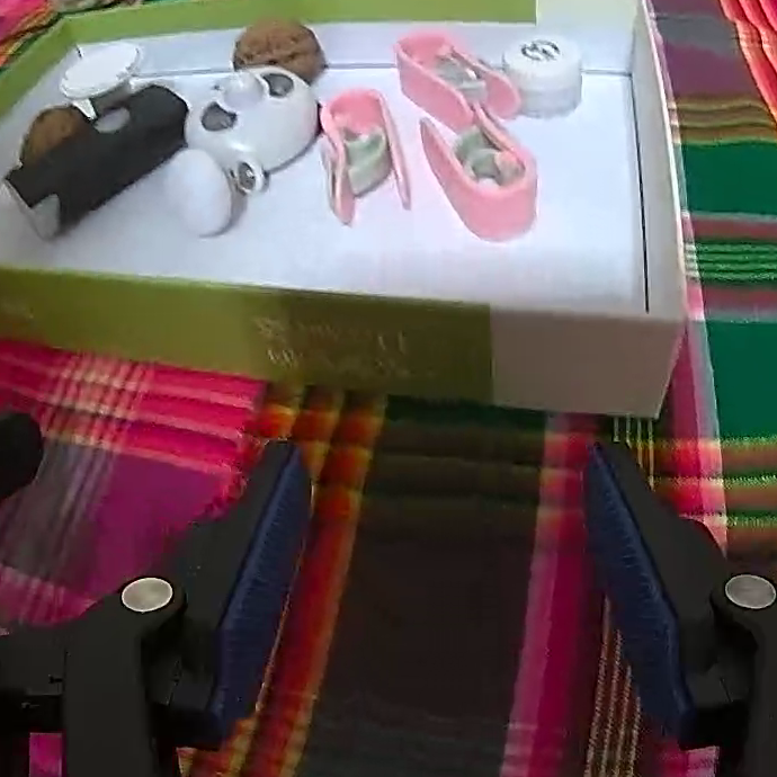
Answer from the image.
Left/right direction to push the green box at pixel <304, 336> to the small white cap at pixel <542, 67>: right.
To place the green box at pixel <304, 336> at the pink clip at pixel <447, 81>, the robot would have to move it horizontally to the right in the image.
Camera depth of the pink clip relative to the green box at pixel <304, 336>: farther.
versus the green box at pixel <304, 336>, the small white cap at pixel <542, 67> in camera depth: farther
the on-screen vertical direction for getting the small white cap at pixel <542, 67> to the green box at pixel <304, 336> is down
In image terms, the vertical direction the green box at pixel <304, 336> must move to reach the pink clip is up.
